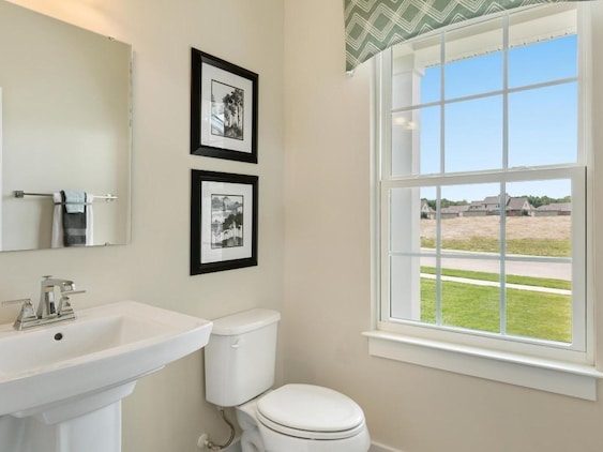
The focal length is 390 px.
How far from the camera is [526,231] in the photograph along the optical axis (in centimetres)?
162

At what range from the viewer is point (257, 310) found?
80.3 inches

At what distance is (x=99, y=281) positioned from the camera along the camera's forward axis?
57.5 inches

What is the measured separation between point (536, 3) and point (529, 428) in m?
1.64

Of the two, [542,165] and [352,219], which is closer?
[542,165]

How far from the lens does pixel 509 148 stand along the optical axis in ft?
5.45

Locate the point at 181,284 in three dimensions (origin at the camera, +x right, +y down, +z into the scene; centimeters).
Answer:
(-53, 26, 173)

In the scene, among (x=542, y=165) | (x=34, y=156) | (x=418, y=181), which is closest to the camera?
(x=34, y=156)

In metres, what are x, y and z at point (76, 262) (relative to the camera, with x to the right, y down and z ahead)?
(-0.80, 0.13, 1.41)

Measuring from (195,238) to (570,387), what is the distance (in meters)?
1.61

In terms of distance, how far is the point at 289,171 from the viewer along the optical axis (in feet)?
7.37

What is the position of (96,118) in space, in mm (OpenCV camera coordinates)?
(-756, -398, 1461)

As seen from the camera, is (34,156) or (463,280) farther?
(463,280)

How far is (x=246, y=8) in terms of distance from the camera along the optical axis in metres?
2.03

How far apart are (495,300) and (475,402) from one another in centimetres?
44

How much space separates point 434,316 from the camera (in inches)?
72.2

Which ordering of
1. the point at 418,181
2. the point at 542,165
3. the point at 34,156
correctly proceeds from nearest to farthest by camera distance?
1. the point at 34,156
2. the point at 542,165
3. the point at 418,181

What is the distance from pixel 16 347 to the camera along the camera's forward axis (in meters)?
1.12

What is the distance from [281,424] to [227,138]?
1297 millimetres

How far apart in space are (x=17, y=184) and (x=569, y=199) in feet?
6.52

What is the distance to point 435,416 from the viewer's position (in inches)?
69.0

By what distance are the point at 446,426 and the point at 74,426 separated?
1453 mm
